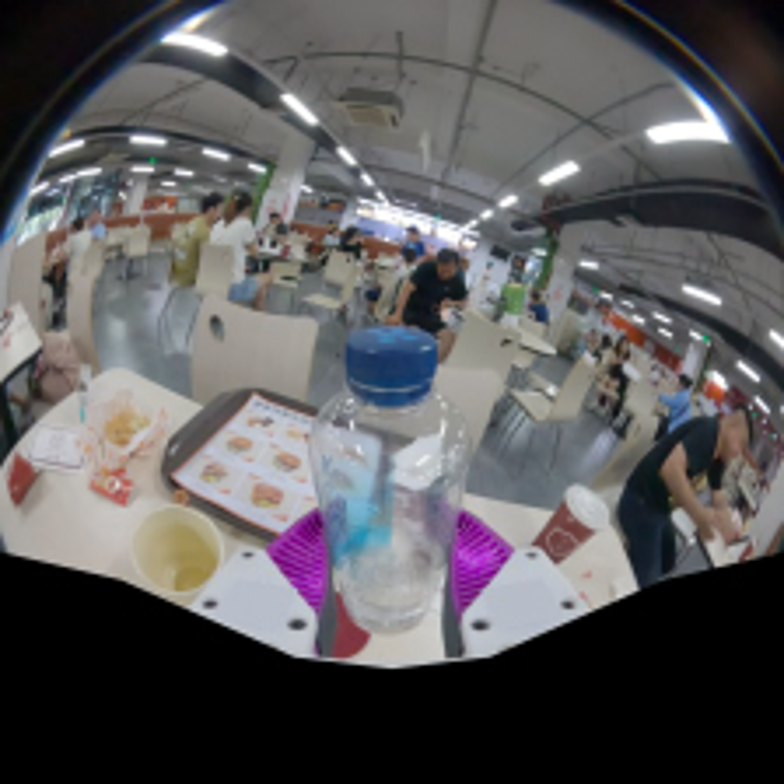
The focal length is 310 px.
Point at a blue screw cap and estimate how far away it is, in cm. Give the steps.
Location: (393, 365)
Endpoints: (348, 367), (435, 367)
Size in pixels = 435 - 348 = 87 px
Physical size ≈ 2.5 cm
Depth = focal length * physical size / size in pixels = 310 * 2.5 / 87 = 8.9 cm
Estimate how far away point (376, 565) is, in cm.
9.8
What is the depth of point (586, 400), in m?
4.02
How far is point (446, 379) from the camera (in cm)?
71.0
